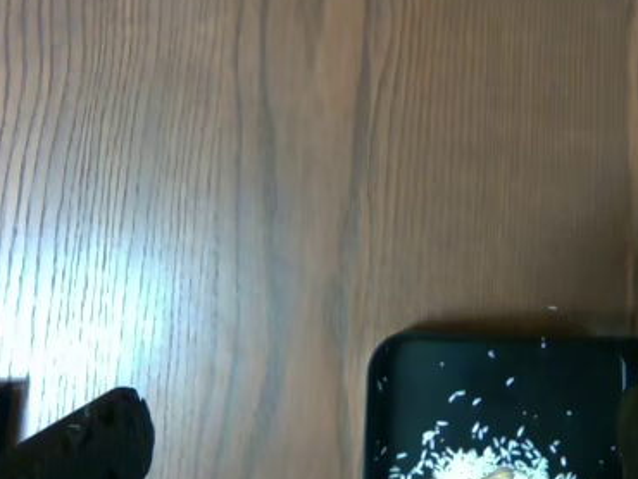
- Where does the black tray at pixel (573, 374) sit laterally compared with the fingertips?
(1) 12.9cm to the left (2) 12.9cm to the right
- (2) 12.9cm to the right
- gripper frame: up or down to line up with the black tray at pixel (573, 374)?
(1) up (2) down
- (2) down
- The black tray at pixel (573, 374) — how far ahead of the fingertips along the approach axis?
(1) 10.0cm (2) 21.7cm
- (2) 21.7cm
